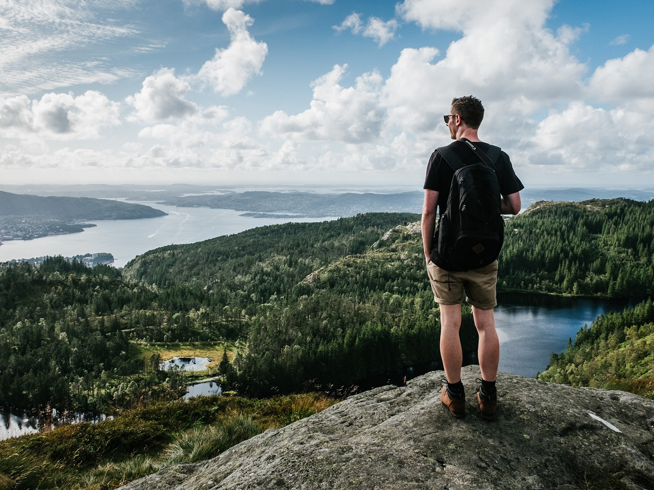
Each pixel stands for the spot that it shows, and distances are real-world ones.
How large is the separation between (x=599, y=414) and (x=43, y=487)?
8.83 metres

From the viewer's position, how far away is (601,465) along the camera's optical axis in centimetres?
424

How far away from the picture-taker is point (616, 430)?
4929 millimetres

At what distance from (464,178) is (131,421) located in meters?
10.00

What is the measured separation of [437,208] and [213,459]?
488cm

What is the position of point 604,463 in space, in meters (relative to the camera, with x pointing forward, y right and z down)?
(4.28, 3.19, 2.51)

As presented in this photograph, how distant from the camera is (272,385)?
7998cm

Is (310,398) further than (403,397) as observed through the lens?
Yes

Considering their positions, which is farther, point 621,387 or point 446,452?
point 621,387

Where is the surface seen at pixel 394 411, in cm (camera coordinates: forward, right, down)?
(611, 109, 263)

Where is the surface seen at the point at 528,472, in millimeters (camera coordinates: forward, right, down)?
(4033, 2159, 2431)

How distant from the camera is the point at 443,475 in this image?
389 cm

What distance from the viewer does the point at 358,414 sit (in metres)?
6.14

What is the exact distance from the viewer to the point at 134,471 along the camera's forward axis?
6.40 meters

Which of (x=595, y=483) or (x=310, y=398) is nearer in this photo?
(x=595, y=483)

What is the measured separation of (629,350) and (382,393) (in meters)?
59.4

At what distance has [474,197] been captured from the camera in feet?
14.7

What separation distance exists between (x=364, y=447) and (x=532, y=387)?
3.26 m

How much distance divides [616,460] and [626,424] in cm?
130

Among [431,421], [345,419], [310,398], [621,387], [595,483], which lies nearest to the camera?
[595,483]

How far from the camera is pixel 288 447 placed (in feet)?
16.4

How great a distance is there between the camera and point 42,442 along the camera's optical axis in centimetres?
877

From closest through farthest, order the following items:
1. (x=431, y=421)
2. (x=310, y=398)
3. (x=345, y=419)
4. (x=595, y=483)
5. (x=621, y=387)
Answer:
(x=595, y=483) < (x=431, y=421) < (x=345, y=419) < (x=621, y=387) < (x=310, y=398)
